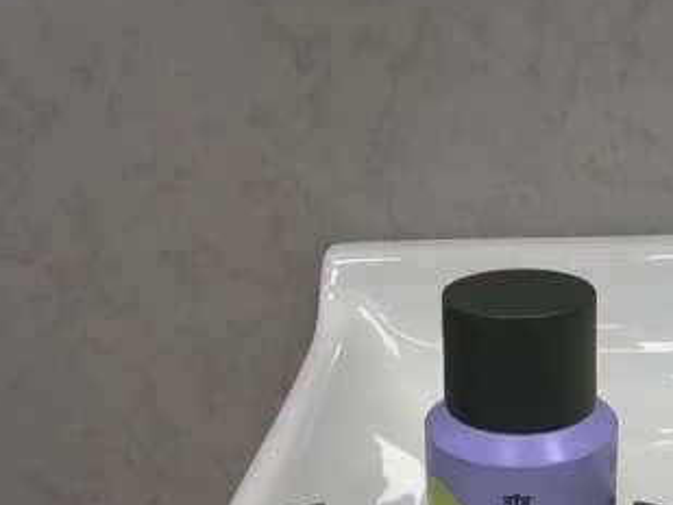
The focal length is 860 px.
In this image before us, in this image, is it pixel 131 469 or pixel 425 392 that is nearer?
pixel 425 392

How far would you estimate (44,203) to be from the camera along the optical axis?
44.9 centimetres

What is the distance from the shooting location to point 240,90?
1.361 feet

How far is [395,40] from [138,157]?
0.451 ft

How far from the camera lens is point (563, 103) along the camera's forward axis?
0.39m

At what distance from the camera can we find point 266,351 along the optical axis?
45.3 centimetres

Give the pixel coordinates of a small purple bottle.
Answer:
(521, 449)

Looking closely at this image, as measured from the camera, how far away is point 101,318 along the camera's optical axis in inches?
18.24

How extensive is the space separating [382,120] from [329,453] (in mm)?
172

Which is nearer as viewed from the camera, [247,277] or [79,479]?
[247,277]

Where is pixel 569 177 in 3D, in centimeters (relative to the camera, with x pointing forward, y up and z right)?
(40.0, 3.6, 11.1)

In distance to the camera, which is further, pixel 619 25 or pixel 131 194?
pixel 131 194

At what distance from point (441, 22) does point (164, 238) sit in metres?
0.17

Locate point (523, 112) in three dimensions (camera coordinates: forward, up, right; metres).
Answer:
(0.395, 0.065, 0.087)

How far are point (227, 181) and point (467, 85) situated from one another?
12.5cm

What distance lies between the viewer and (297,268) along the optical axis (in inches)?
17.17

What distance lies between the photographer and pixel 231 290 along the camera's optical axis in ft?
1.46

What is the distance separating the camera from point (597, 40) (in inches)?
15.00
